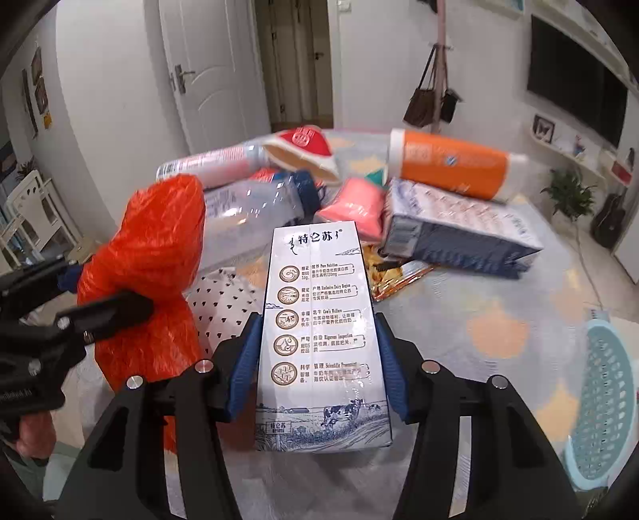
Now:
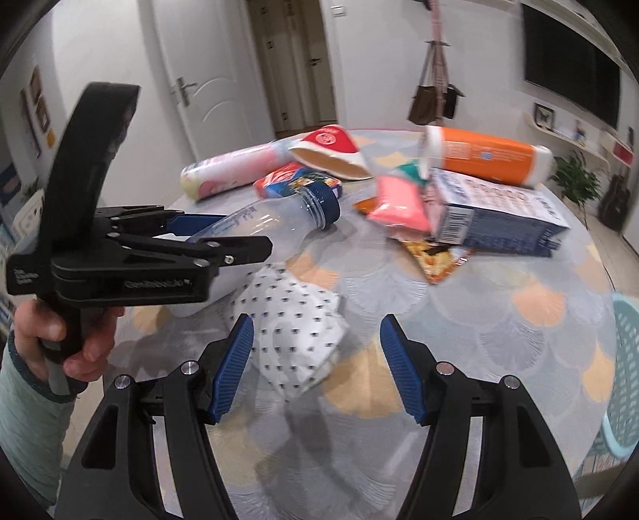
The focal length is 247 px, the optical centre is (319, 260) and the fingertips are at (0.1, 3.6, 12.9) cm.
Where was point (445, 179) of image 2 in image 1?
[400, 187]
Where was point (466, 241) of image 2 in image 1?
[417, 256]
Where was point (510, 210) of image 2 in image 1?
[471, 225]
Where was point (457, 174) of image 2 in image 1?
[417, 182]
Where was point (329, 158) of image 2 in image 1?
[300, 160]
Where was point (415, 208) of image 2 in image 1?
[371, 218]
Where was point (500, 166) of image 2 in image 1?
[467, 176]
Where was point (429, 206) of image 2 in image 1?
[385, 216]
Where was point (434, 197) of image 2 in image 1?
[389, 207]
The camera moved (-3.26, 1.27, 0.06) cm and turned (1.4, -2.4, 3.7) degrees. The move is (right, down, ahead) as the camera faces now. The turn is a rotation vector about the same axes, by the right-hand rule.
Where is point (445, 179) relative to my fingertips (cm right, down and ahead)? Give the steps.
Same point in image 1: (400, 187)
Lens distortion: too large to triangulate
Depth ≈ 16.8 cm
Right of the camera ≈ 9.9 cm
Down from the camera ≈ -6.3 cm
Offset = (right, down, depth) − fingertips = (9.9, -6.3, 16.8) − (0.1, 3.6, 12.9) = (9.8, -9.9, 3.9) cm
Between the fingers? no
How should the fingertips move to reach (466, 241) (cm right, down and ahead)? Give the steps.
Same point in image 1: (417, 256)
Lens distortion: too large to triangulate
Depth ≈ 16.8 cm
Right of the camera ≈ 11.5 cm
Down from the camera ≈ -1.4 cm
Offset = (right, down, depth) − fingertips = (11.5, -1.4, 16.8) − (0.1, 3.6, 12.9) = (11.4, -5.0, 3.9) cm
Between the fingers? no
